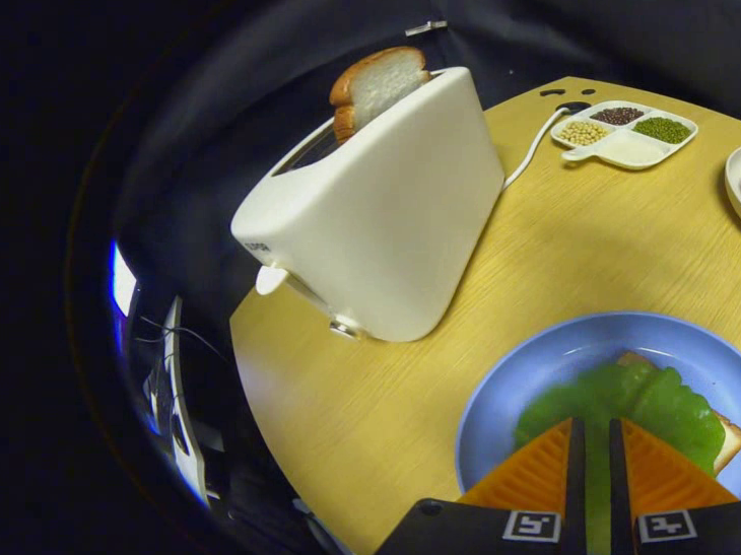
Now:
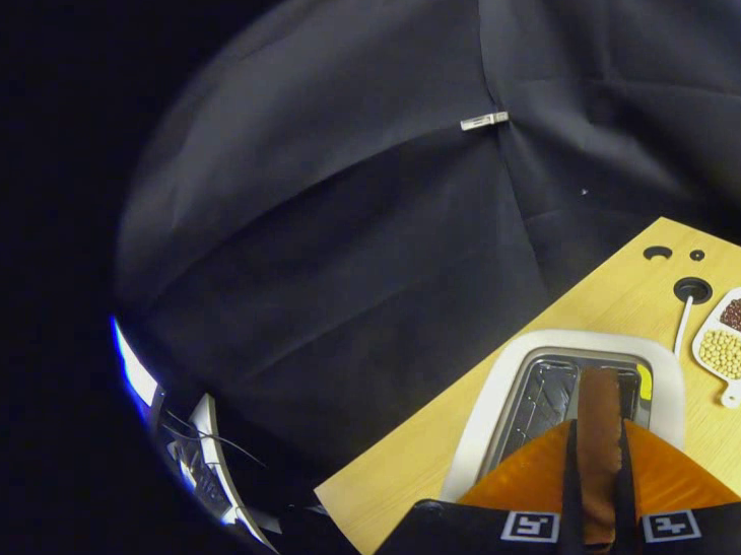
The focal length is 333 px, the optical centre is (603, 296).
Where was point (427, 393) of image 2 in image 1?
hidden
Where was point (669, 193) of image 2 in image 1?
[575, 58]
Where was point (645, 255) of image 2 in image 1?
[541, 94]
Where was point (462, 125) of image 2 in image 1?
[406, 32]
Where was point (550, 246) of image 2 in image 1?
hidden
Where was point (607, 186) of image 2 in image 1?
[528, 63]
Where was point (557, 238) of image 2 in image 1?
hidden
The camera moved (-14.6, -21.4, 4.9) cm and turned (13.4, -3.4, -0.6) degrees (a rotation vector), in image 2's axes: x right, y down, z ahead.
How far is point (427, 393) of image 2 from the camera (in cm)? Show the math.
In image 1: hidden, so can't triangulate
Depth by eye ≈ 76.4 cm
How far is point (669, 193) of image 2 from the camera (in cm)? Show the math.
In image 1: (575, 58)
Lens distortion: too large to triangulate
Depth by eye ≈ 60.4 cm
